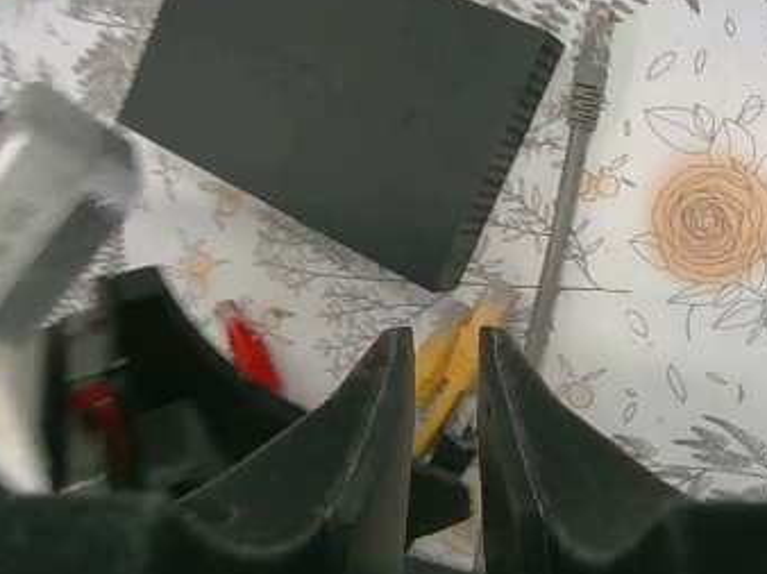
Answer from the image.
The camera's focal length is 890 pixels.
Operator: Tell me whether the yellow plug @ (493, 305) is left or right of the end effector.
A) left
B) right
Robot: B
Operator: Along the gripper's pointing direction, how far is the fingertip plane from the red plug @ (248, 345)?
A) 171 millimeters
B) 246 millimeters
C) 118 millimeters
D) 82 millimeters
Robot: C
Operator: What's the remaining forward stroke to the yellow plug @ (493, 305)?
A) 78 millimeters
B) 114 millimeters
Robot: B
